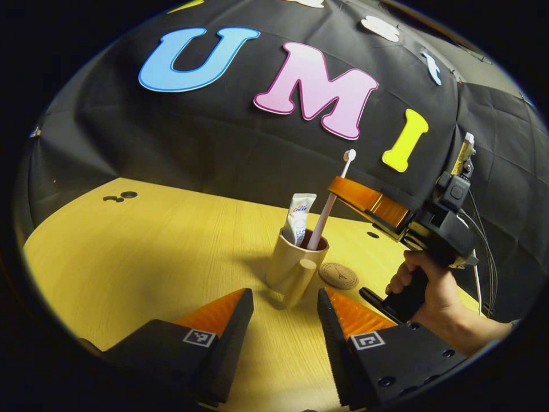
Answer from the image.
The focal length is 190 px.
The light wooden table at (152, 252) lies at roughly 0.255 m from the camera.
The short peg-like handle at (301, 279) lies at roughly 0.180 m from the camera.
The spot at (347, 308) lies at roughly 0.099 m from the camera.
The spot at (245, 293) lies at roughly 0.130 m from the camera.
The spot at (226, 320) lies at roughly 0.088 m from the camera.
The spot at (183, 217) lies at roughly 0.396 m from the camera.
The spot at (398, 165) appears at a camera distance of 0.588 m.
